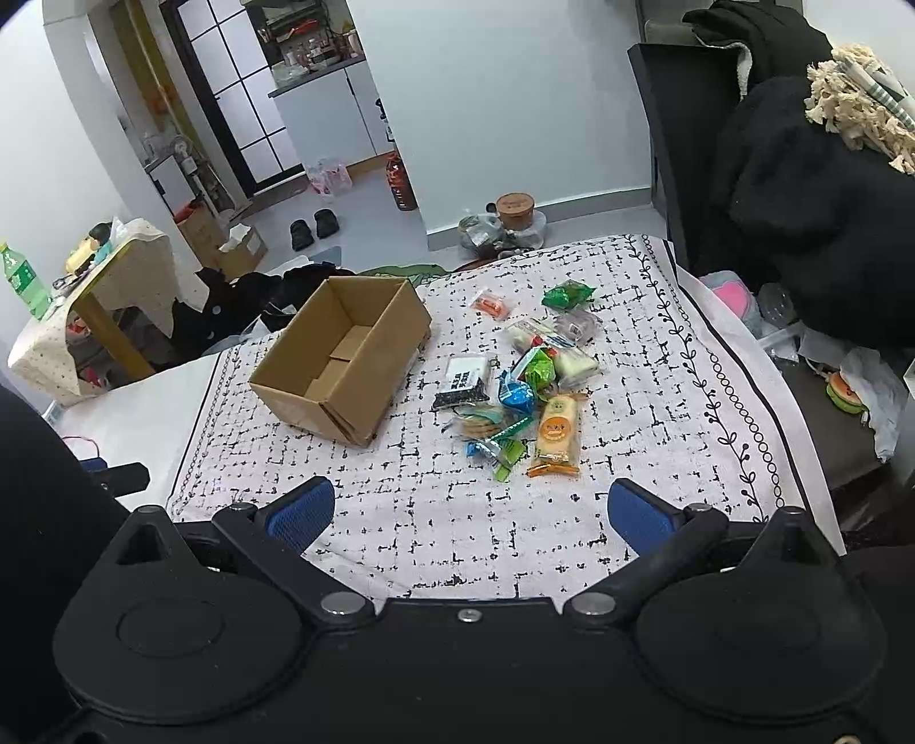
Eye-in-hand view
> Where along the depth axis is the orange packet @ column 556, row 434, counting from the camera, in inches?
16.2 inches.
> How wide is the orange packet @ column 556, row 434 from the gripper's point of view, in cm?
About 4.1 centimetres across.
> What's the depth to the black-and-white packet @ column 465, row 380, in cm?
Depth: 48.7 centimetres.
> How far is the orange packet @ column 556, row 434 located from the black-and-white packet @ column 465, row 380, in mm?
Just about 129 millimetres.
